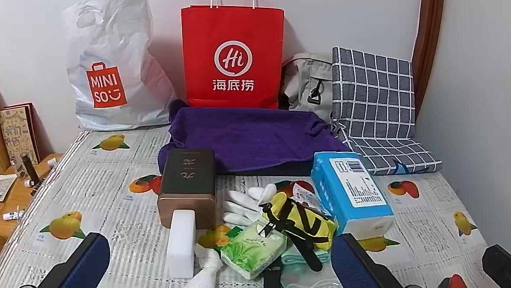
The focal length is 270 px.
Q: If the blue tissue pack were picked up and set down at the green tissue packet, which way would it have moved across the image: left or right? Return JSON.
A: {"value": "left"}
Q: How do I get the white sponge block at pixel (182, 242) to the location of the white glove at pixel (247, 203)? Answer in camera directions: left/right, up/down, forward/back. Report lengths in mm. Count right and down and forward as positive. Return JSON.
A: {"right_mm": 87, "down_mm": -29, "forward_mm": 109}
Q: With the purple towel at pixel (251, 140) as the goal, is the required motion of the white plastic bag at pixel (113, 66) to the left or to the right in the image? Return JSON.
A: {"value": "right"}
